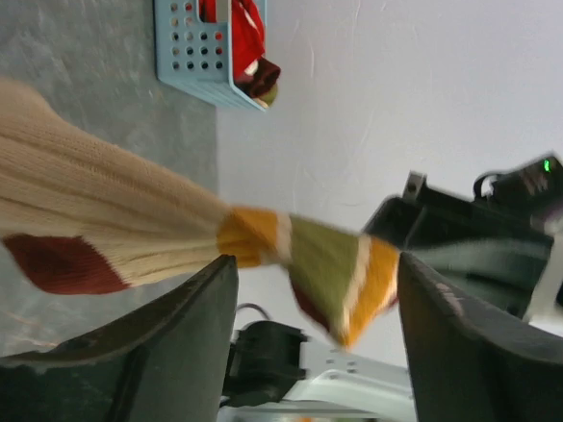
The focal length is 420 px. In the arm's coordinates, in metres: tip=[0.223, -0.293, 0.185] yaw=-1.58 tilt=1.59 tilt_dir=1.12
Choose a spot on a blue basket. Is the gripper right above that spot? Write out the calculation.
Blue basket: at (193, 42)
Spot straight below the gripper: (307, 263)
Gap right in the picture: about -0.261 m
Gap up in the picture: about 0.229 m
Picture right, in the arm's axes = (cos(yaw), sin(yaw)) = (cos(-1.58), sin(-1.58)) = (-0.009, -1.000)
Picture up, in the arm's axes = (-sin(yaw), cos(yaw)) = (1.000, -0.009)
Move = gap right * picture right + gap up * picture up = -0.261 * (-0.009, -1.000) + 0.229 * (1.000, -0.009) = (0.231, 0.259) m
Goal = tip + move = (0.223, -0.293) + (0.231, 0.259) = (0.454, -0.034) m
Distance to move = sqrt(0.231^2 + 0.259^2) = 0.347 m
Lined up (within 0.02 m)? 0.347 >= 0.02, so no
